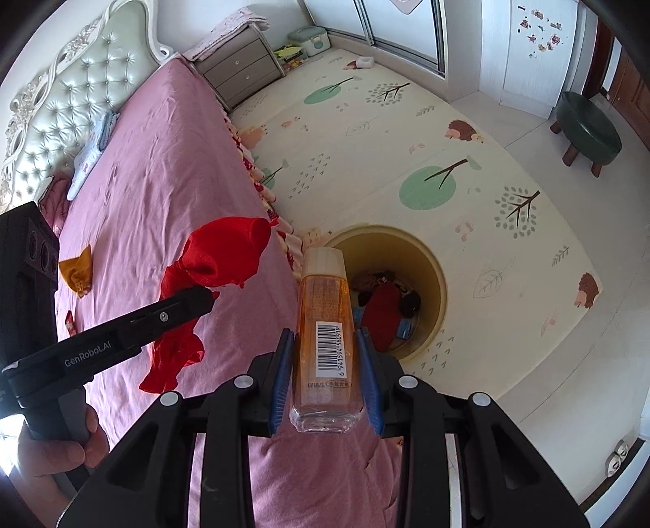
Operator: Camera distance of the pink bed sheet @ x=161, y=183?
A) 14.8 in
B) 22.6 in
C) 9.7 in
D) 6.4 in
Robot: A
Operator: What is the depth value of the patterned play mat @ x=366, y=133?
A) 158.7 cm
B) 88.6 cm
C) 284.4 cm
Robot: B
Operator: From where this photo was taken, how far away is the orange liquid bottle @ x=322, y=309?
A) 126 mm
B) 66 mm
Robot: A
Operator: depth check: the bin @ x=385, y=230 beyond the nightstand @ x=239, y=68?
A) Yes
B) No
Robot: B
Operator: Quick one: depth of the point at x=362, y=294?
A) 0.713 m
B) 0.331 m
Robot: A
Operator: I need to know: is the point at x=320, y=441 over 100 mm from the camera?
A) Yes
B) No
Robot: A
